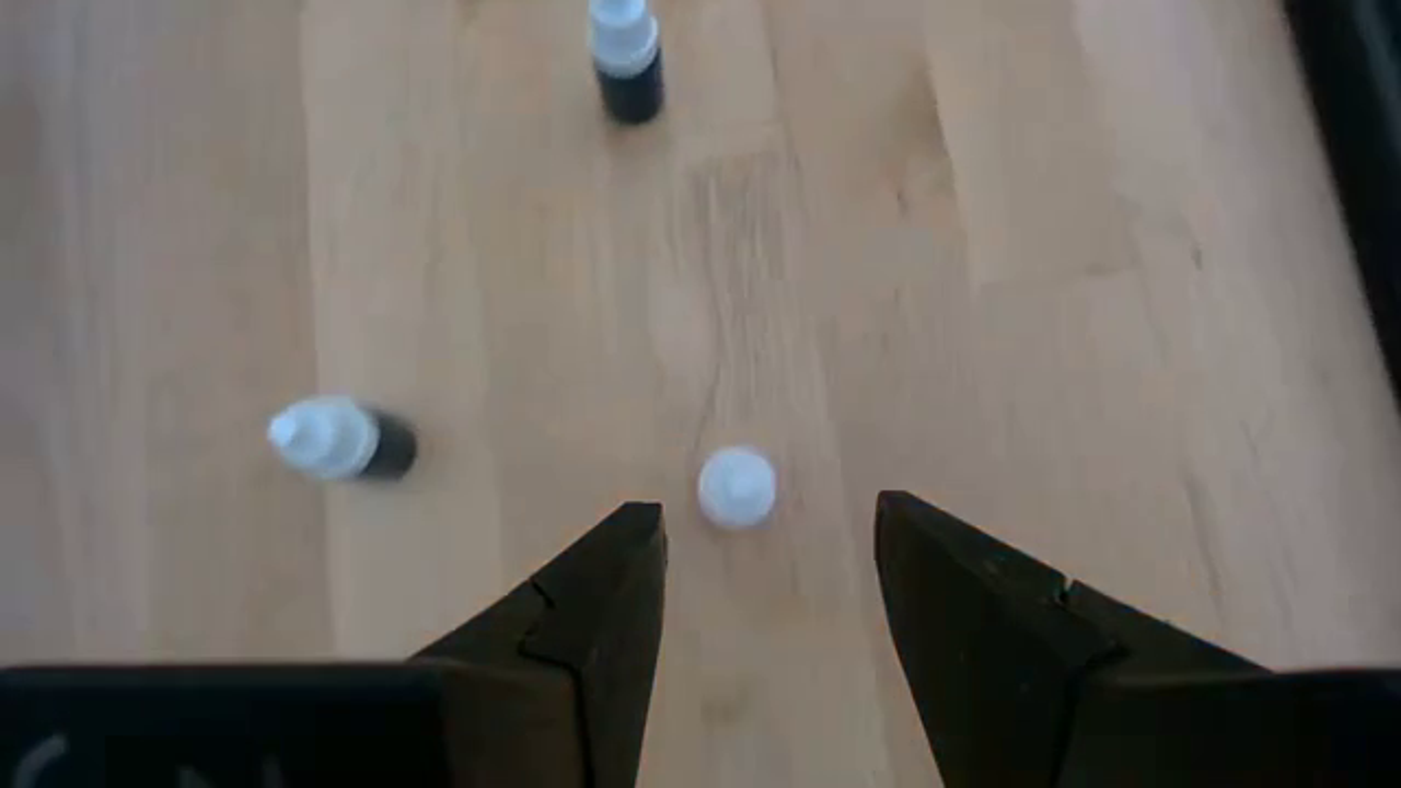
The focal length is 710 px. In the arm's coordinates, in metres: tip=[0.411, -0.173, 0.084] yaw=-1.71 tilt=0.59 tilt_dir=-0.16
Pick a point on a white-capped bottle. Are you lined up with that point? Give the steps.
White-capped bottle: pixel (738, 487)
Going straight down, the gripper lands at: (742, 540)
Offset right in the image ~ -0.003 m
Offset up in the image ~ 0.011 m
Image right, in the arm's axes = (cos(yaw), sin(yaw)) = (cos(-1.71), sin(-1.71)) = (-0.139, -0.990)
Image up, in the arm's axes = (-sin(yaw), cos(yaw)) = (0.990, -0.139)
Move = offset right * image right + offset up * image up = -0.003 * (-0.139, -0.990) + 0.011 * (0.990, -0.139) = (0.011, 0.001) m
Goal = tip + move = (0.411, -0.173) + (0.011, 0.001) = (0.422, -0.172) m
Distance to move = sqrt(0.011**2 + 0.001**2) = 0.011 m
Lined up (within 0.02 m)? 0.011 < 0.02, so yes
